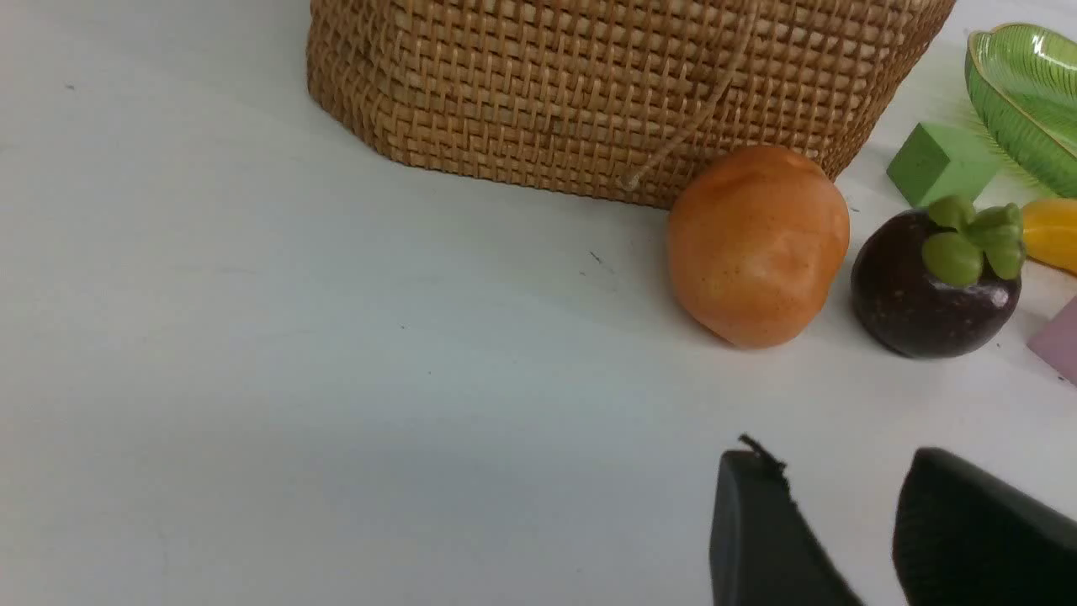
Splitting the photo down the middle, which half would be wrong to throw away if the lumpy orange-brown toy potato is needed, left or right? right
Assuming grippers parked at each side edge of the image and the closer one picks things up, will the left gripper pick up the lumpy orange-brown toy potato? no
